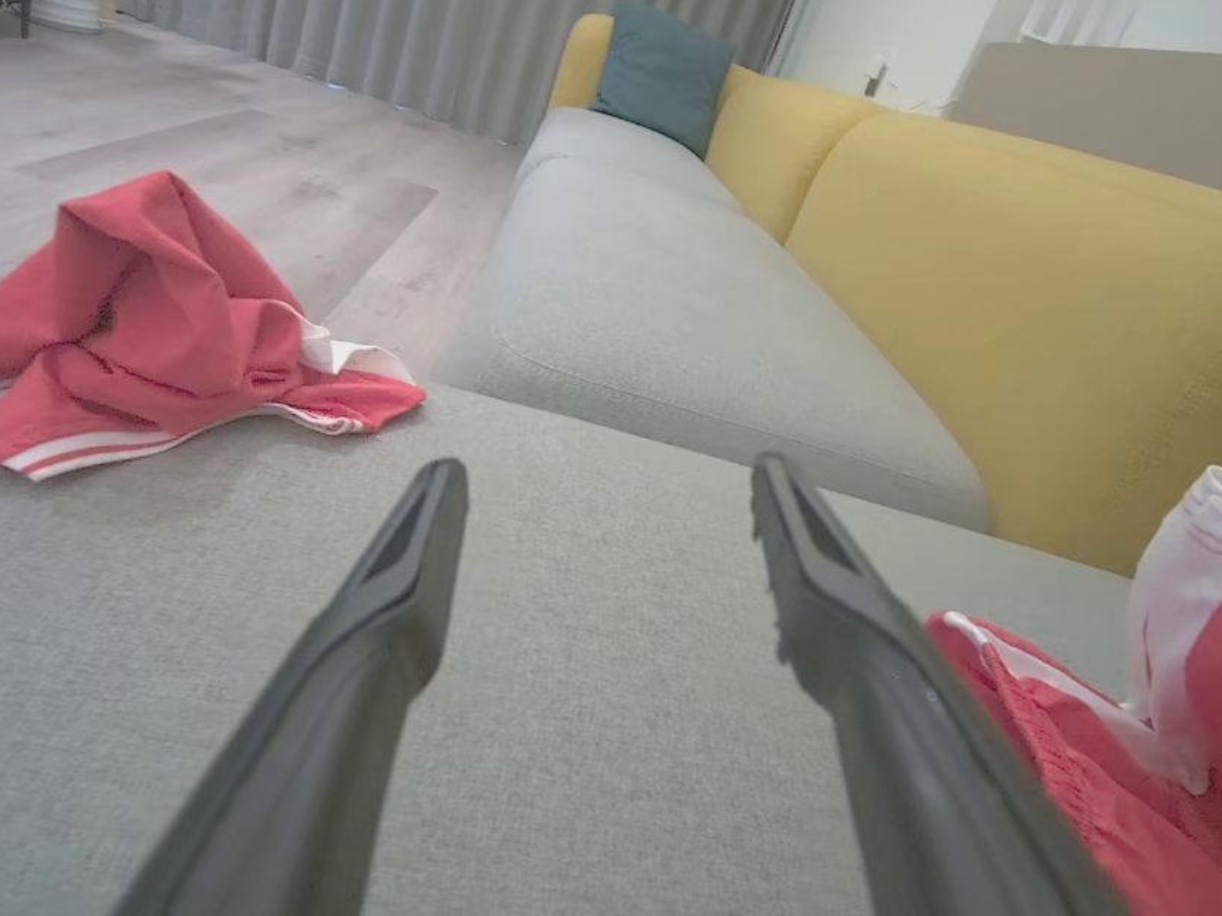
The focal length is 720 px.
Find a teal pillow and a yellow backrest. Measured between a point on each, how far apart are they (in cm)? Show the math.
Teal pillow: at (668, 61), depth: about 258.1 cm
Yellow backrest: at (1141, 330), depth: about 66.9 cm
Gap in the image plane: about 122.7 cm
Depth gap = 258.1 - 66.9 = 191.2 cm
Distance = sqrt(gap in the image plane^2 + depth gap^2) = sqrt(122.7^2 + 191.2^2) = 227.2 cm
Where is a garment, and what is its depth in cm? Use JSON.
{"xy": [142, 337], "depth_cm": 30.3}
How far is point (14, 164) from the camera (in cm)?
143.4
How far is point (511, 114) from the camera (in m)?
3.51
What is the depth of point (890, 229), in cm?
119.6
